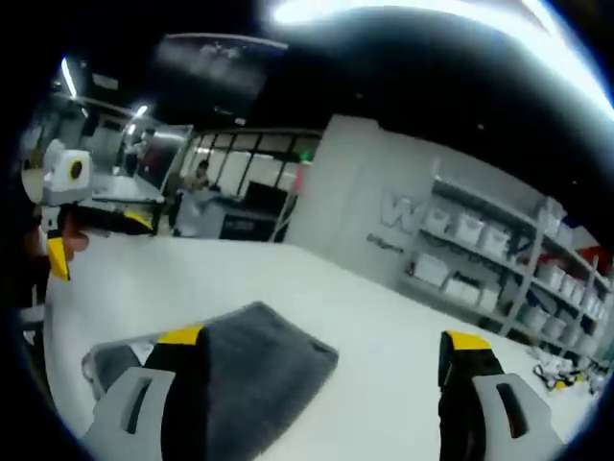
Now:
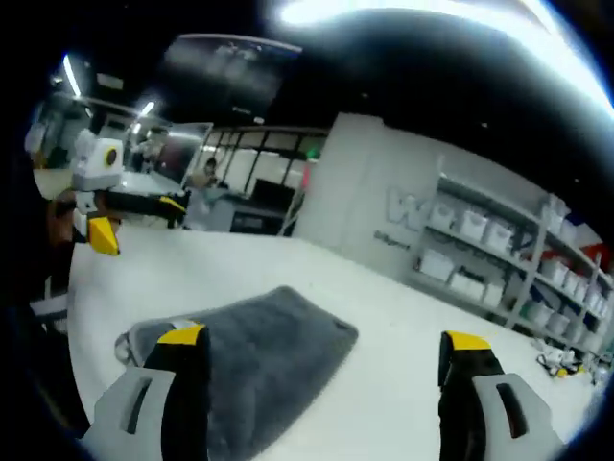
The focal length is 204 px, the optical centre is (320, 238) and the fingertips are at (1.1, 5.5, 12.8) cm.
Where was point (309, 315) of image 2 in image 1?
[284, 335]
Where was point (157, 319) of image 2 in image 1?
[118, 341]
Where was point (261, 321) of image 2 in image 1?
[232, 340]
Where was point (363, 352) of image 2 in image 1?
[343, 375]
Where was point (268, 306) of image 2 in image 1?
[240, 324]
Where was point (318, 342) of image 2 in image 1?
[294, 364]
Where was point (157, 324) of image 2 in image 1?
[116, 346]
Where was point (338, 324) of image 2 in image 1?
[316, 345]
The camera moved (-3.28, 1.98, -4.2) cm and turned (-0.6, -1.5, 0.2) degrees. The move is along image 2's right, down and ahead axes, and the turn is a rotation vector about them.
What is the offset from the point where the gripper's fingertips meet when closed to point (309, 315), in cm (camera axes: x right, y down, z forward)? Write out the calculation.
Same point in image 1: (284, 335)
Lens distortion: too large to triangulate
Depth: about 35.6 cm
Right of the camera: about -2.1 cm
Down from the camera: about 14.1 cm
From the fingertips = (right, down, depth) - fingertips = (-2.1, 14.1, 35.6) - (1.1, 5.5, 12.8) = (-3.2, 8.6, 22.8) cm
Would the fingertips close on that exact spot? no
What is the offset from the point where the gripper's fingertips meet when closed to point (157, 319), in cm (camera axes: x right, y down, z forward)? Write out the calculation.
Same point in image 1: (118, 341)
Lens distortion: too large to triangulate
Depth: about 16.7 cm
Right of the camera: about -19.0 cm
Down from the camera: about 9.5 cm
From the fingertips = (right, down, depth) - fingertips = (-19.0, 9.5, 16.7) - (1.1, 5.5, 12.8) = (-20.1, 4.0, 3.9) cm
Would the fingertips close on that exact spot? no
